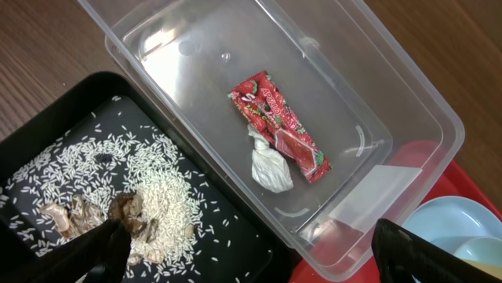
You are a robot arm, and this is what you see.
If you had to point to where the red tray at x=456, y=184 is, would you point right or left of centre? right
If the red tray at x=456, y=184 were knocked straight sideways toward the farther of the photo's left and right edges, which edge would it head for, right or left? left
